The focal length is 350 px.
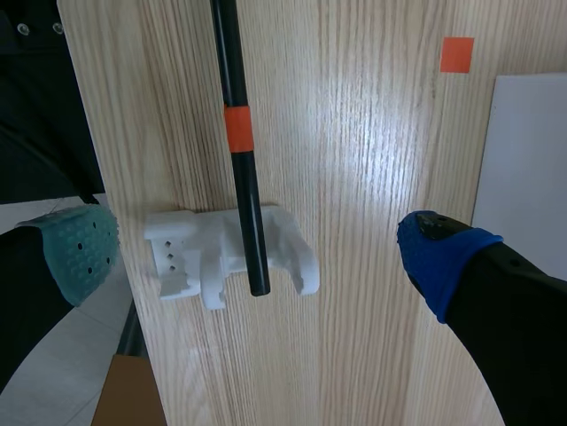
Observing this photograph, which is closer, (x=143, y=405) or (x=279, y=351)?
(x=279, y=351)

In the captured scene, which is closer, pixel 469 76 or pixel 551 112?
pixel 551 112

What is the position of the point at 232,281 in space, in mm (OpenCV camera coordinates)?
(-37, 46, 227)

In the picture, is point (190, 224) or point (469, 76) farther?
point (469, 76)

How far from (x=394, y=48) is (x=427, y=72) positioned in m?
0.025

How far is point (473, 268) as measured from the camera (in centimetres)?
8.0

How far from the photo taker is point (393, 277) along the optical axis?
0.836 feet

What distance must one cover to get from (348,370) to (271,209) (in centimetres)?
16.3

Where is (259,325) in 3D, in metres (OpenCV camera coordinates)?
(-0.021, 0.081, 0.246)

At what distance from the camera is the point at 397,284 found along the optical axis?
0.258 meters

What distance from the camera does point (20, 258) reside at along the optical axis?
0.075 metres

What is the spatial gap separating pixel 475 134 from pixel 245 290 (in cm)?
18.1

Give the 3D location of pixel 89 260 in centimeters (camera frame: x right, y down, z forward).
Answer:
(-5.5, 1.4, 9.4)

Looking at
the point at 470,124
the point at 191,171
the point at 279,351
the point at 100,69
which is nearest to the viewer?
the point at 100,69

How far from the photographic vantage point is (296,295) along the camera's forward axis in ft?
0.797

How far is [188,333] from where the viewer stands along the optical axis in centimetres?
23.6

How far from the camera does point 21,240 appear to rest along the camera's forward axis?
77 mm

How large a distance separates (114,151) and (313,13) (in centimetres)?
12.7

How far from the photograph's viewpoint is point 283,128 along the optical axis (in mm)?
197

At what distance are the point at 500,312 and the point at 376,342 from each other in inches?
8.75

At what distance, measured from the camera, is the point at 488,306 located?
76 mm

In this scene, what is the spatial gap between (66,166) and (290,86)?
29.2 centimetres

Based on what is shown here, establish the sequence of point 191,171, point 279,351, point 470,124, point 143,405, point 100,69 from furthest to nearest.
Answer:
point 143,405 → point 279,351 → point 470,124 → point 191,171 → point 100,69
